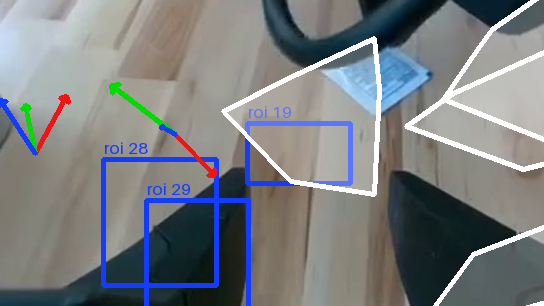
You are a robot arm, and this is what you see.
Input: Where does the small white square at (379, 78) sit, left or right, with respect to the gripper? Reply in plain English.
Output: Right for the small white square at (379, 78).
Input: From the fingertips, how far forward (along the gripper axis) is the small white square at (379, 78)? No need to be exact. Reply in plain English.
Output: Roughly 7 inches.
